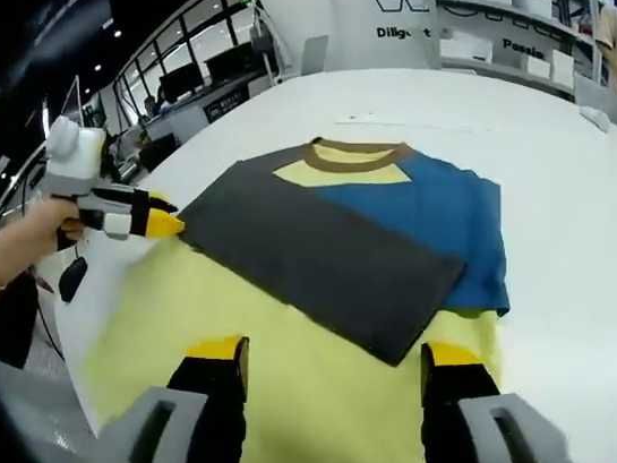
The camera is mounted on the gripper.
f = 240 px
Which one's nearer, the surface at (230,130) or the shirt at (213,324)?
The shirt at (213,324).

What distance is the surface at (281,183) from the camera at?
27.2 centimetres.

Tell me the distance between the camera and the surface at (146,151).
206.3 centimetres.

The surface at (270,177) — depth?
29.0 centimetres.

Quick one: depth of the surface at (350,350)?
13.0 centimetres.

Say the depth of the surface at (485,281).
12.7 centimetres.

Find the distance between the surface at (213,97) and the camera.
177.5 centimetres.

